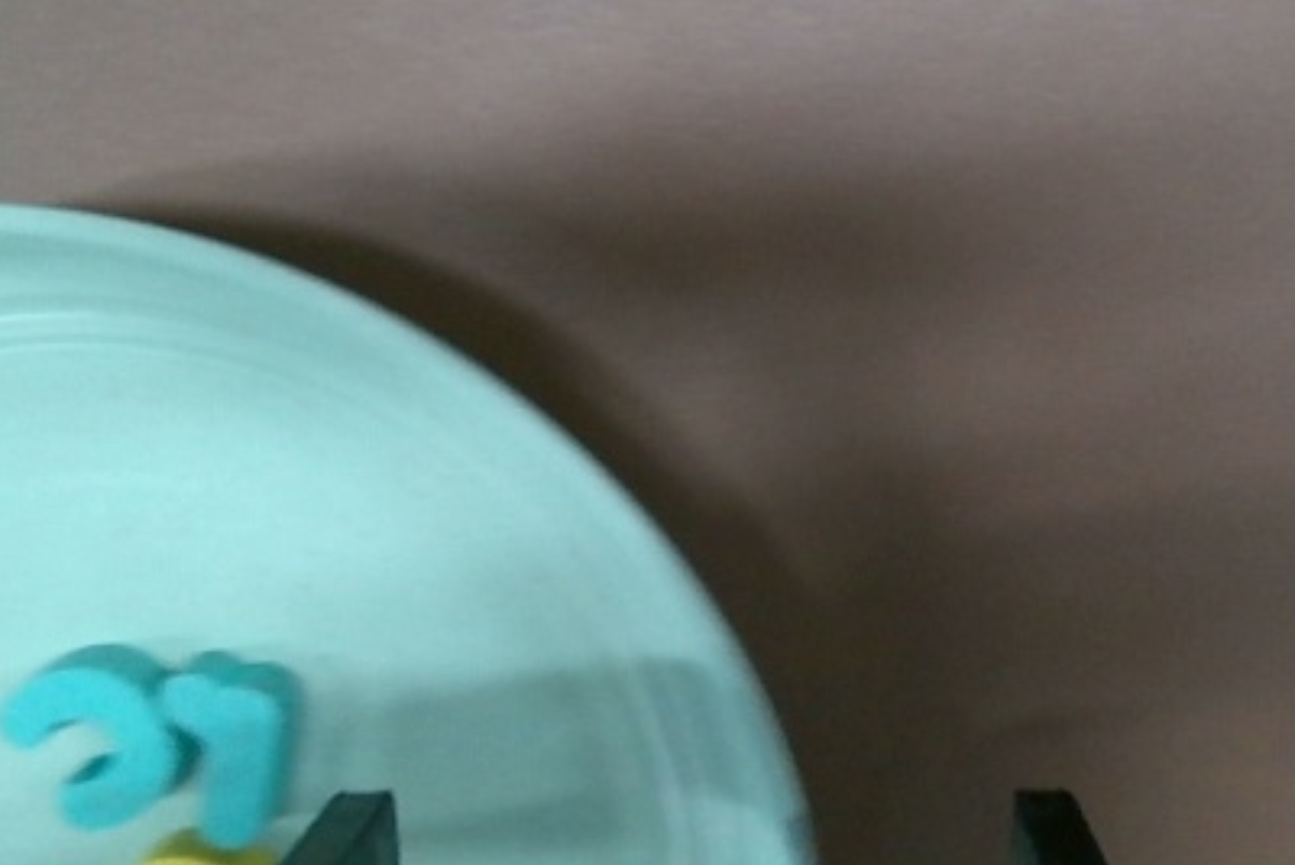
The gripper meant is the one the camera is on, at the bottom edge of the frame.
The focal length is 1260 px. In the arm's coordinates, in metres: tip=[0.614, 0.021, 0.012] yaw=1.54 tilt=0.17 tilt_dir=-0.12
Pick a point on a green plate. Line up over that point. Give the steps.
Green plate: pixel (386, 513)
Where the gripper would land: (707, 819)
Error right in the picture ≈ -0.042 m
Error up in the picture ≈ 0.041 m
Picture right, in the arm's axes = (cos(yaw), sin(yaw)) = (cos(1.54), sin(1.54)) = (0.031, 1.000)
Picture up, in the arm's axes = (-sin(yaw), cos(yaw)) = (-1.000, 0.031)
Move = error right * picture right + error up * picture up = -0.042 * (0.031, 1.000) + 0.041 * (-1.000, 0.031) = (-0.042, -0.041) m
Target = tip + move = (0.614, 0.021) + (-0.042, -0.041) = (0.572, -0.020) m
Length of the move = sqrt((-0.042)^2 + (-0.041)^2) = 0.059 m
Already lined up (within 0.02 m)? 0.059 >= 0.02, so no
